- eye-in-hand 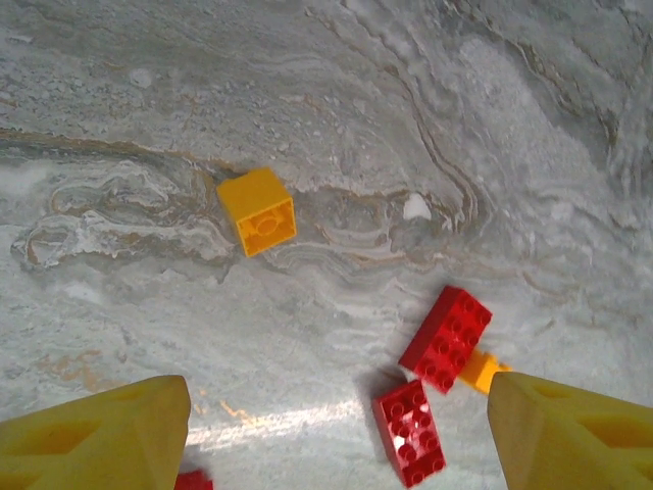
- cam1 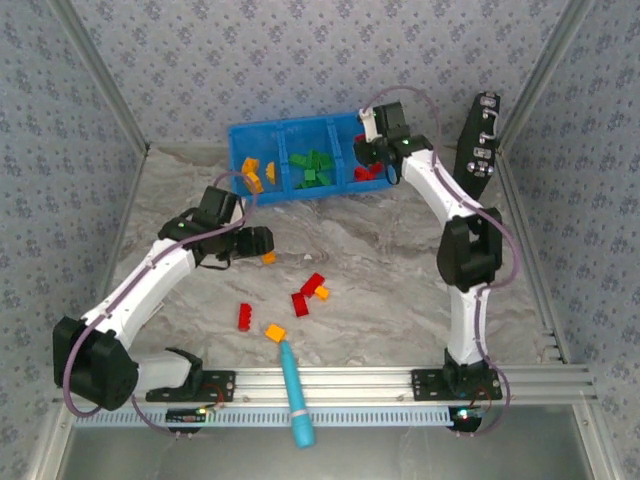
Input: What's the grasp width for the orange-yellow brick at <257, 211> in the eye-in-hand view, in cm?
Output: 3.3 cm
